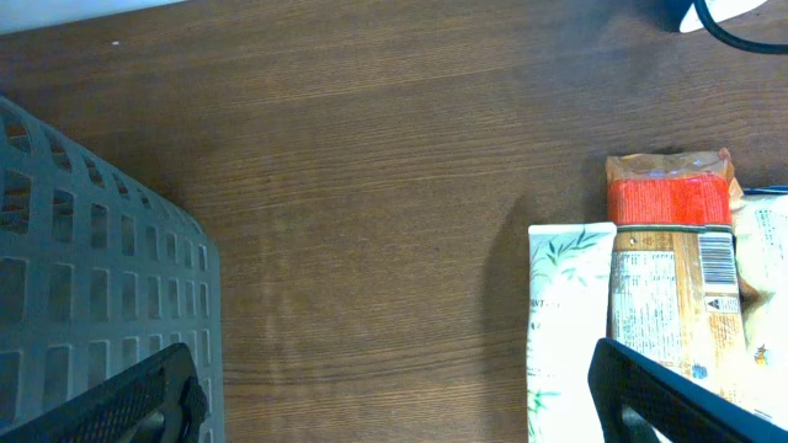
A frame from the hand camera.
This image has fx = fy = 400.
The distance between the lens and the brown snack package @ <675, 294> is 29.6cm.
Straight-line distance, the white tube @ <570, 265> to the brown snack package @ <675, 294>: 8.1cm.
